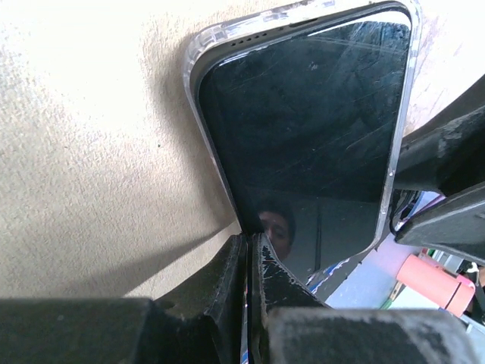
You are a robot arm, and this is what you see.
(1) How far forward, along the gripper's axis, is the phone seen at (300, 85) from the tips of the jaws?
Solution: 1.3 cm
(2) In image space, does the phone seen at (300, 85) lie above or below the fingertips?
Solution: above
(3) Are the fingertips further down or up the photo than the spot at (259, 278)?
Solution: up
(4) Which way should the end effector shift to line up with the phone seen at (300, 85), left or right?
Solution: right
